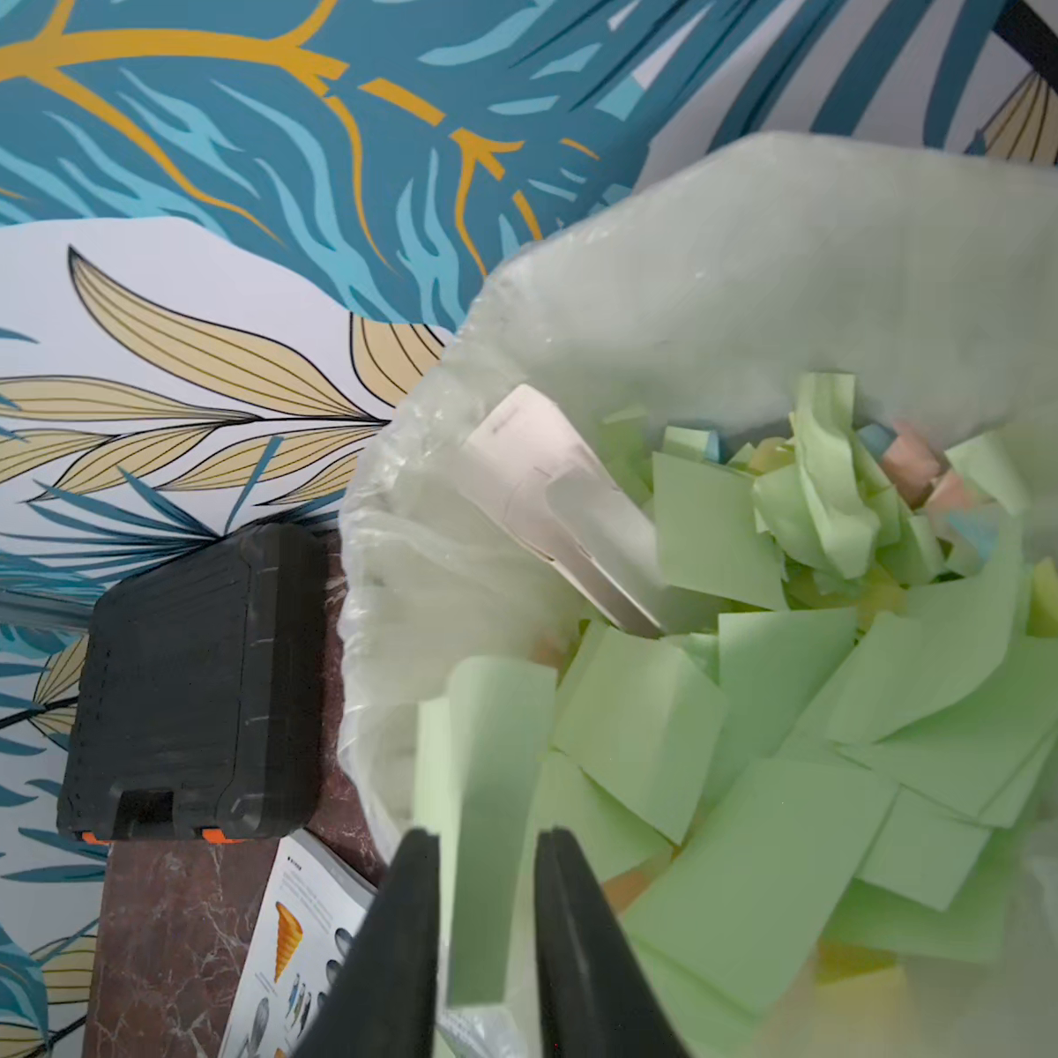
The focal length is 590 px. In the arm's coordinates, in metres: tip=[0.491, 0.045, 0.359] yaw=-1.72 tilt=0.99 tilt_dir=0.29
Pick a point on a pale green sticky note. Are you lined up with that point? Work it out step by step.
Pale green sticky note: pixel (718, 560)
Where the gripper would land if lowered straight down: (690, 827)
Offset right in the picture ≈ 0.015 m
Offset up in the picture ≈ 0.085 m
Picture right, in the arm's axes = (cos(yaw), sin(yaw)) = (cos(-1.72), sin(-1.72)) = (-0.149, -0.989)
Picture up, in the arm's axes = (-sin(yaw), cos(yaw)) = (0.989, -0.149)
Move = offset right × picture right + offset up × picture up = 0.015 × (-0.149, -0.989) + 0.085 × (0.989, -0.149) = (0.082, -0.028) m
Target = tip + move = (0.491, 0.045) + (0.082, -0.028) = (0.573, 0.017) m
Distance to move = √(0.082² + (-0.028)²) = 0.087 m
Lined up (within 0.02 m)? 0.087 ≥ 0.02, so no
